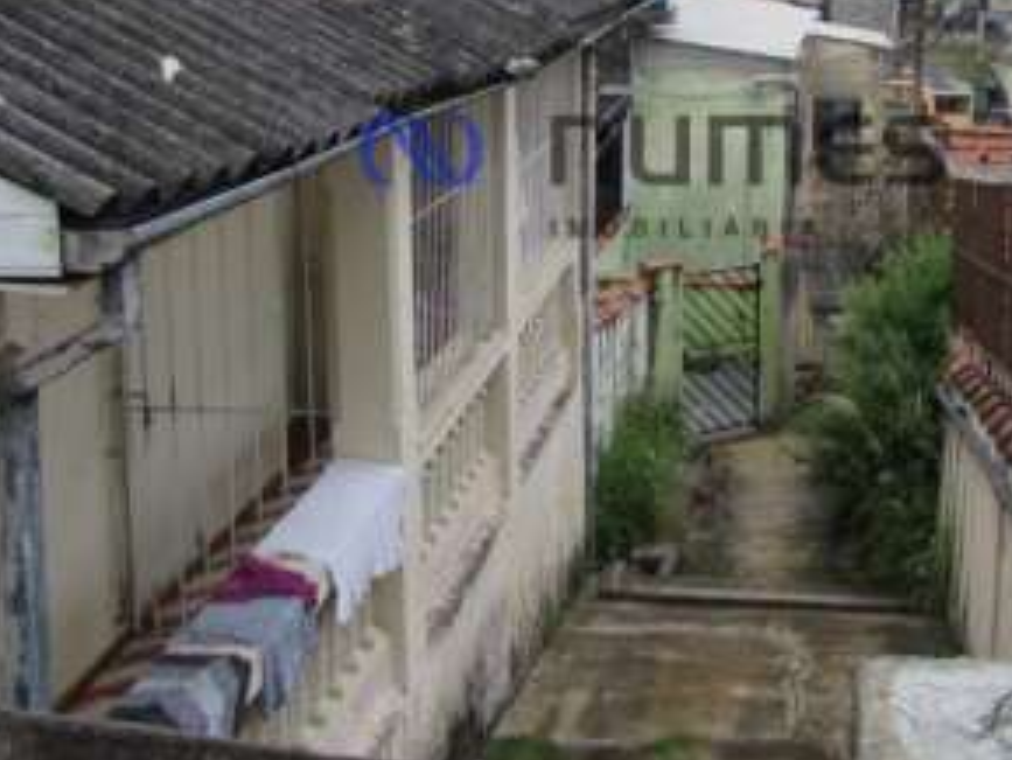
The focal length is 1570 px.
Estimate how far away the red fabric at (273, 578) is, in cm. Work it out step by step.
Edge pixels: (212, 588), (321, 590)
True span ≈ 39.9 cm
Apparent span = sqrt((321 - 212)^2 + (590 - 588)^2) = 109 px
Depth = focal length * true span / apparent span = 1570 * 39.9 / 109 = 574.7 cm
